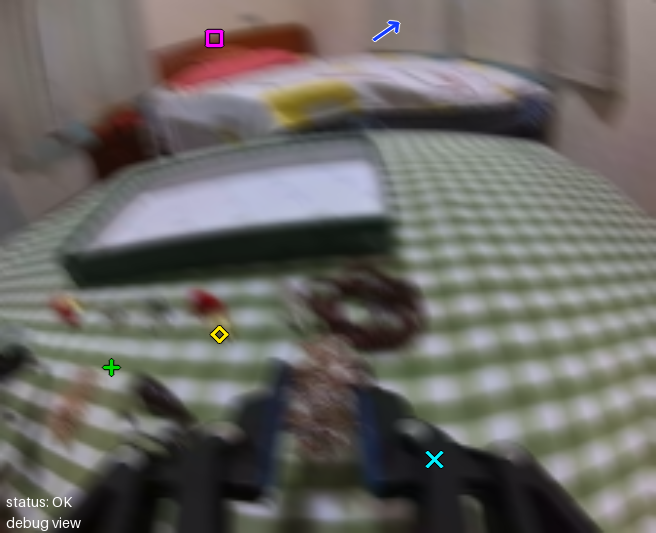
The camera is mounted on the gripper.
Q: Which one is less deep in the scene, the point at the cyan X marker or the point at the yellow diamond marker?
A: the point at the cyan X marker
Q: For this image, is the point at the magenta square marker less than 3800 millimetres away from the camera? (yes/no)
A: yes
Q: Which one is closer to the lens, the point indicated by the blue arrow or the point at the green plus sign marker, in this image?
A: the point at the green plus sign marker
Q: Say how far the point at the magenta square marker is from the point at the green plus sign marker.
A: 2812 millimetres
